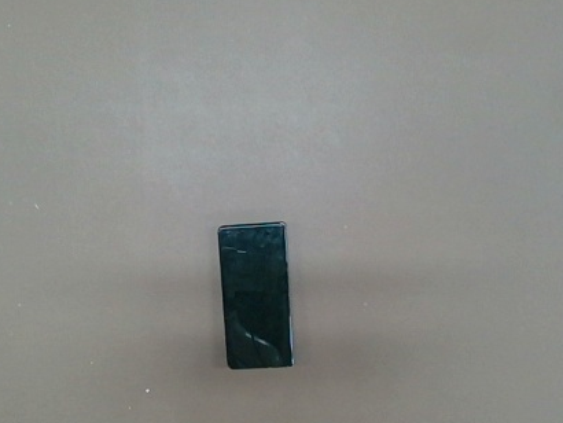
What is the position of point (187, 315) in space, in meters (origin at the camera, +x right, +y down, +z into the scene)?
(-0.103, 0.113, 0.568)

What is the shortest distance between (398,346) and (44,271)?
39.5 cm

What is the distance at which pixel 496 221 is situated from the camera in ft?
1.898

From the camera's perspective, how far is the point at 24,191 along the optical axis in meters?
0.552

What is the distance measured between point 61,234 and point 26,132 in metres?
0.112

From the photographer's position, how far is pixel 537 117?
57.5cm

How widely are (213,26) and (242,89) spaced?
0.069 m

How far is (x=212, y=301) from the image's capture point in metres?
0.569

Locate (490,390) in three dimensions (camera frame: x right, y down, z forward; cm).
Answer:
(23.2, 19.9, 58.7)

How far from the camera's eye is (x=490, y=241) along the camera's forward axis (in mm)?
579

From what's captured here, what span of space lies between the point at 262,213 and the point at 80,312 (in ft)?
0.744

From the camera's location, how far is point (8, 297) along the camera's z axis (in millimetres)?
556

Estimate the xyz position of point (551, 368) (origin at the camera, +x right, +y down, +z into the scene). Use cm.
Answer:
(29.8, 17.4, 58.9)

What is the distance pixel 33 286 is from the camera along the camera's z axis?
0.557 metres

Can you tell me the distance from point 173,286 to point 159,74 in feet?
0.727

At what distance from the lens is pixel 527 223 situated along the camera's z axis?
0.580 m

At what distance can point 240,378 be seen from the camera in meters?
0.574

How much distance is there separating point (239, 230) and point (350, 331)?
0.165 metres
